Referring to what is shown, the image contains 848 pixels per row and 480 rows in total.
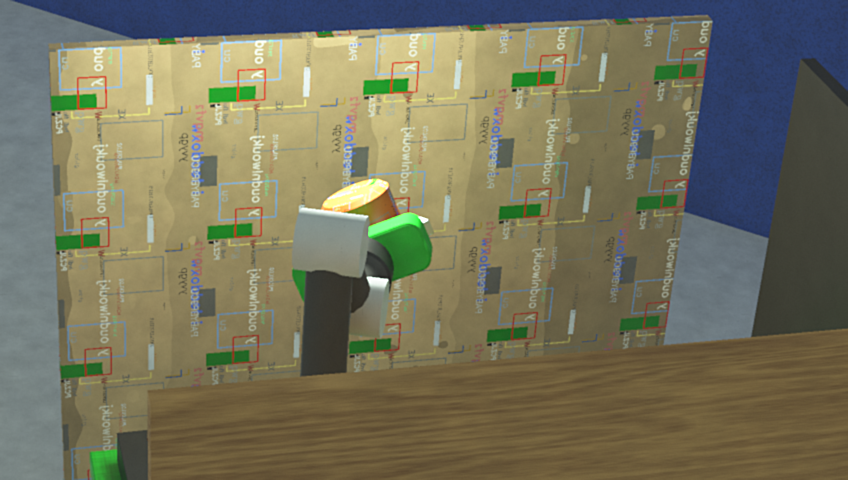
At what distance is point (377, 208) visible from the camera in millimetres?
2191

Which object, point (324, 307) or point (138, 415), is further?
point (138, 415)

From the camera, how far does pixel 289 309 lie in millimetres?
2823

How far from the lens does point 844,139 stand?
2341 millimetres

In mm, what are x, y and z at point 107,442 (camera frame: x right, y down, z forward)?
(-471, 301, 2861)

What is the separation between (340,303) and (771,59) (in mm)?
2716

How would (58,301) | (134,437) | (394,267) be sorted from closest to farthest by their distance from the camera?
1. (394,267)
2. (134,437)
3. (58,301)

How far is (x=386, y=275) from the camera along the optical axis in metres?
2.071

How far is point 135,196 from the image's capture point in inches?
104.96

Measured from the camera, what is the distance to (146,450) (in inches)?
94.16

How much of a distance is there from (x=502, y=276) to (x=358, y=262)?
3.337 feet

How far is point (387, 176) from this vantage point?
2751 millimetres

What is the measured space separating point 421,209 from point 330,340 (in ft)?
2.853

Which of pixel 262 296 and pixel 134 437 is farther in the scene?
pixel 262 296

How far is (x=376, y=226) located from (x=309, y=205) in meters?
0.618

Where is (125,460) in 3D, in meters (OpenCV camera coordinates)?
(-0.368, 0.272, 2.371)

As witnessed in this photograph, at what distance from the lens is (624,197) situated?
9.420ft

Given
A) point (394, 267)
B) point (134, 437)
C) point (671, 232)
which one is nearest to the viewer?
point (394, 267)

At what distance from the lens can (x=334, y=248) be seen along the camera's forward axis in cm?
188.7

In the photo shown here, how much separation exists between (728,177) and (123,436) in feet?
8.245

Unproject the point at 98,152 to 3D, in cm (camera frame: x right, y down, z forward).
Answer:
(-44.3, -11.9, 261.8)

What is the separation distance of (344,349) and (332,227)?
14.1 centimetres

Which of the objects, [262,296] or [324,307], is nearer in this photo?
[324,307]
